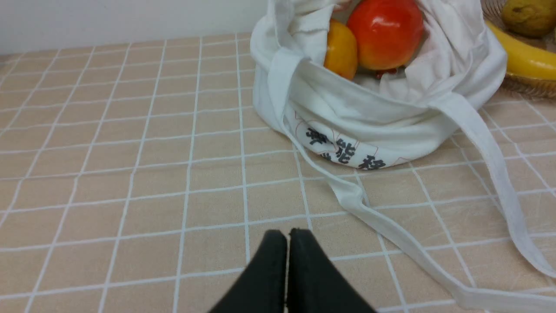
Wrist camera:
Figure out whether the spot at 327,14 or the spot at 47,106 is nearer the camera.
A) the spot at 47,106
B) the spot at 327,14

B)

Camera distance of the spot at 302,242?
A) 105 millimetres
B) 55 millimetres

A)

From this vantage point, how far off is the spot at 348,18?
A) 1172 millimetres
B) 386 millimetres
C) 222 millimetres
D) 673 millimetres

B)

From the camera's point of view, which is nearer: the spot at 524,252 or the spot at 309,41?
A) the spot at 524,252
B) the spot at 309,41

A)

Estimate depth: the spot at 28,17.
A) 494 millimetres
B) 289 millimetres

A)

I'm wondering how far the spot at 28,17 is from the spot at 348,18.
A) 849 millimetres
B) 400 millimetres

B)

